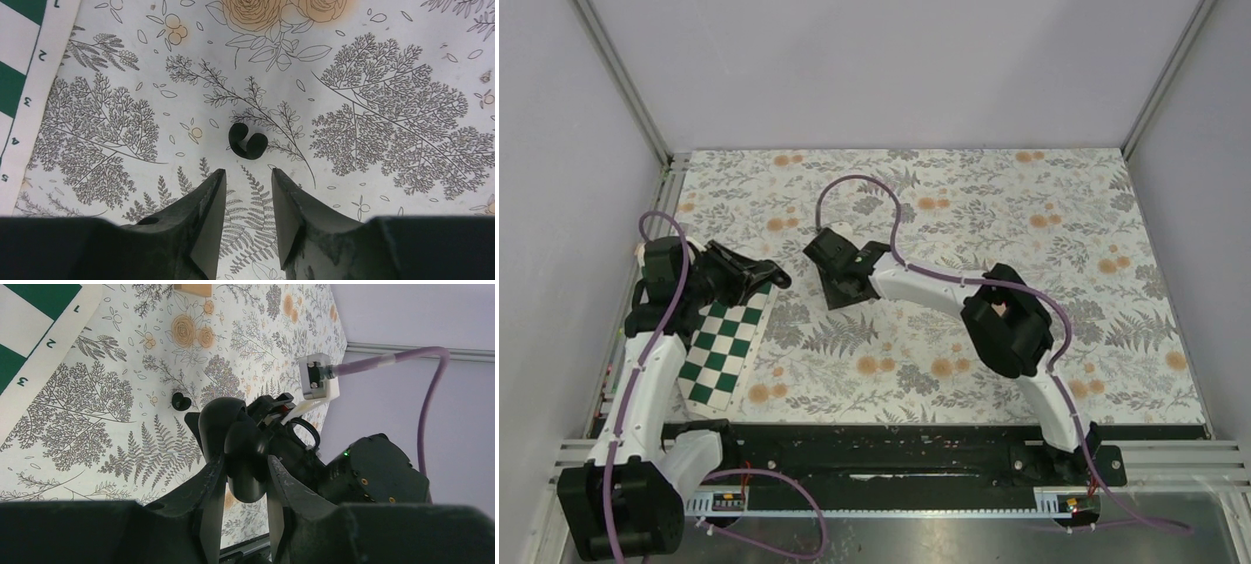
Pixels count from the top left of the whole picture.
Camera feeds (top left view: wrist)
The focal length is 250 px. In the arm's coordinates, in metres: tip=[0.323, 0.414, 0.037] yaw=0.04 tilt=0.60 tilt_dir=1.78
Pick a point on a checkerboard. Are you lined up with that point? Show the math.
Checkerboard: at (17, 58)
Going straight down, the gripper lands at: (252, 159)
Error right in the image ≈ -0.161 m
Error up in the image ≈ 0.068 m
Image right, in the arm's axes = (cos(yaw), sin(yaw)) = (cos(0.04), sin(0.04)) = (0.999, 0.040)
Image up, in the arm's axes = (-sin(yaw), cos(yaw)) = (-0.040, 0.999)
Move = error right · image right + error up · image up = -0.161 · (0.999, 0.040) + 0.068 · (-0.040, 0.999) = (-0.164, 0.061) m
Goal = tip + move = (0.323, 0.414) + (-0.164, 0.061) = (0.159, 0.475) m
Distance to move = √((-0.164)² + 0.061²) = 0.175 m
Lined up (within 0.02 m)? 0.175 ≥ 0.02, so no
